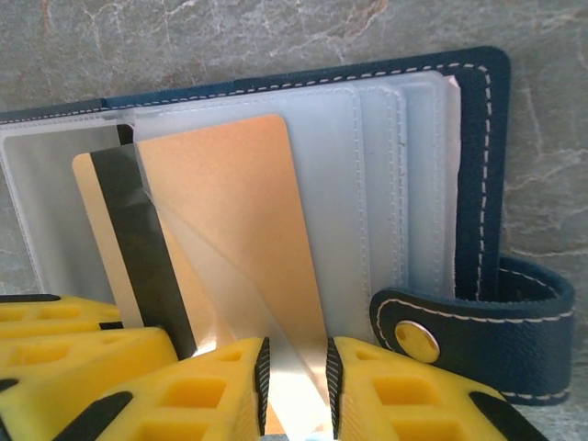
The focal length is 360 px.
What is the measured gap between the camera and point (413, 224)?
7.6 cm

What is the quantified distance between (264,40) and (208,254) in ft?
0.178

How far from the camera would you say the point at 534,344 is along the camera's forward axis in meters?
0.065

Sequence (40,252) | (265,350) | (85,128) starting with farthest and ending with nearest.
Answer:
(40,252)
(85,128)
(265,350)

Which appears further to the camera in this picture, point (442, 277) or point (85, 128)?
point (85, 128)

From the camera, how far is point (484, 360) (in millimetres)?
68

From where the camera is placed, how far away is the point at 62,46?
4.29 inches

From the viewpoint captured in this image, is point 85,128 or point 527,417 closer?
point 527,417

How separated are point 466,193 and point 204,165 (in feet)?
0.196

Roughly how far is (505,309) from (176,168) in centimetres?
7.9

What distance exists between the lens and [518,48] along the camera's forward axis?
66 millimetres

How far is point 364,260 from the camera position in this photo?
8.2 cm

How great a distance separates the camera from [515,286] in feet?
0.241

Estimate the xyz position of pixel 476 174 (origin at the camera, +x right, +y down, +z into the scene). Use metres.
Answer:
(0.035, -0.008, 0.069)

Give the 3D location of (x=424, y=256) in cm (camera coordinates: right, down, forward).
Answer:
(2.7, 0.8, 7.7)

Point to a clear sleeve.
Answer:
(333, 202)

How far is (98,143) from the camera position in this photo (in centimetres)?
11.0
